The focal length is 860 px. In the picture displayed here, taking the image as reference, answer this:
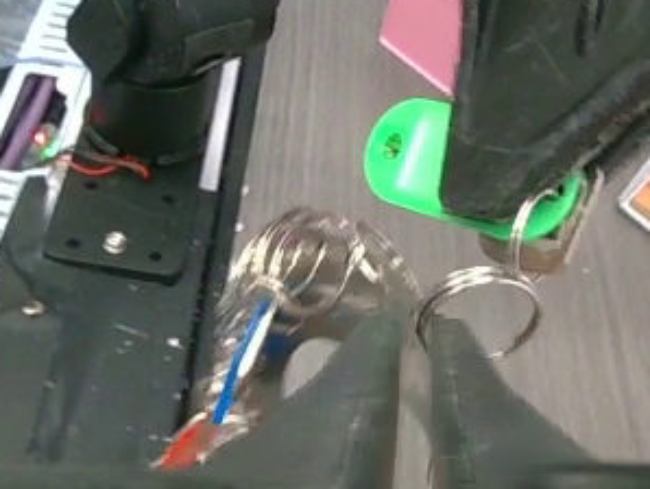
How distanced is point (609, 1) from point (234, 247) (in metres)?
0.359

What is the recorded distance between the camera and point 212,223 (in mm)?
484

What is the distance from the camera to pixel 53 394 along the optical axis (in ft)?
1.317

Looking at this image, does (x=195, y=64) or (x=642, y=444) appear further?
(x=642, y=444)

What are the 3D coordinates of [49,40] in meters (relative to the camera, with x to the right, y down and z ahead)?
(-0.168, -0.126, 0.544)

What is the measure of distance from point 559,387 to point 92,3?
30.8 centimetres

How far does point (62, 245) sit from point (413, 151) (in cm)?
31.6

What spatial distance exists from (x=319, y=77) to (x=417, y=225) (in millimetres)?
137

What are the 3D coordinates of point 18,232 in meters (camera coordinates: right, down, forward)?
(-0.153, -0.006, 0.450)

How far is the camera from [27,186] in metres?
0.470

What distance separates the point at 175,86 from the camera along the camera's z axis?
0.442m

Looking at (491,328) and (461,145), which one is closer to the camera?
(461,145)

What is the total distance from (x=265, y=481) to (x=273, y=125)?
18.78 inches

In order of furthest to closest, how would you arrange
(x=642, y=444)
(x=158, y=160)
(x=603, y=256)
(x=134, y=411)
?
1. (x=603, y=256)
2. (x=158, y=160)
3. (x=642, y=444)
4. (x=134, y=411)

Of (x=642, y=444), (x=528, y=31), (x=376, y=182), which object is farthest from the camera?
(x=642, y=444)

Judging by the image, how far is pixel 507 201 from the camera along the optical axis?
0.480 feet

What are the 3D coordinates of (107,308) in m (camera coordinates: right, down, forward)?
(-0.105, 0.031, 0.434)

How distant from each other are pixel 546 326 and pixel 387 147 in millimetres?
341

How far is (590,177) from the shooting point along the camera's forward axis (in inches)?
5.81

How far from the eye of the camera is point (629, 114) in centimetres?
13.7

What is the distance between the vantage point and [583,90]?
5.40 inches

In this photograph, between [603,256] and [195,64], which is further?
[603,256]

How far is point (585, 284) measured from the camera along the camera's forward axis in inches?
20.26
